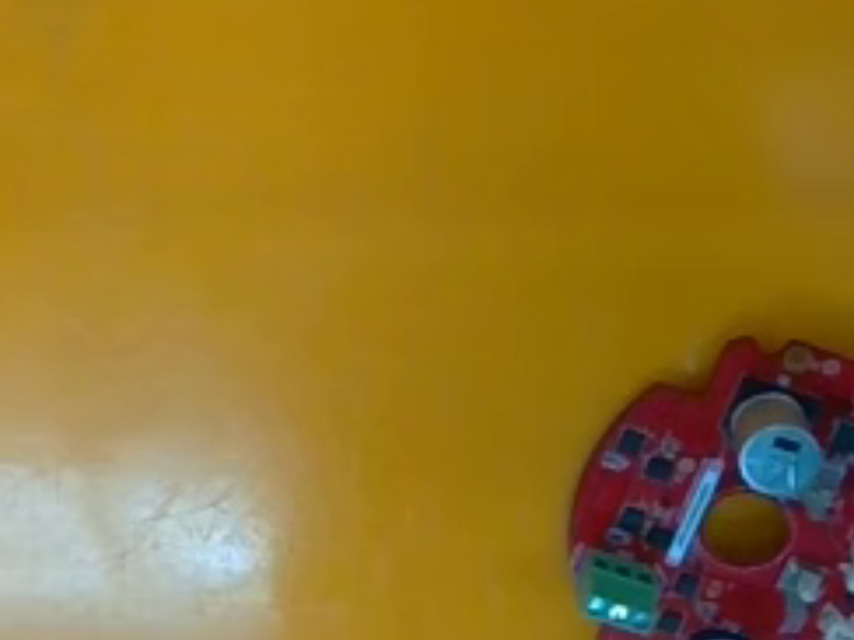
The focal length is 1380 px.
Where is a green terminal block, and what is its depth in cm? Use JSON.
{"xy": [603, 585], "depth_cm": 30.0}
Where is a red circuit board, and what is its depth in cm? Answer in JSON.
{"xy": [831, 596], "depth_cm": 29.7}
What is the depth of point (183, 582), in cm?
31.2
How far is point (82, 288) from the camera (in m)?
0.285
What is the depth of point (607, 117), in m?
0.272
